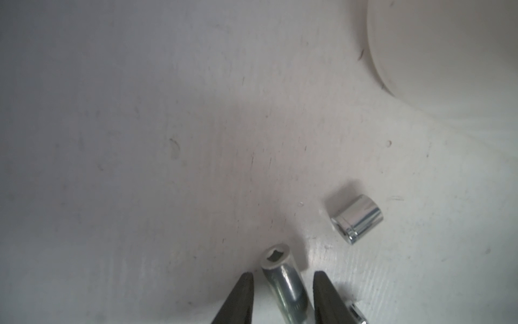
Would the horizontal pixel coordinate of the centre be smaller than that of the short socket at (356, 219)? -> yes
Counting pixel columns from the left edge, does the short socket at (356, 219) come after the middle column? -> yes
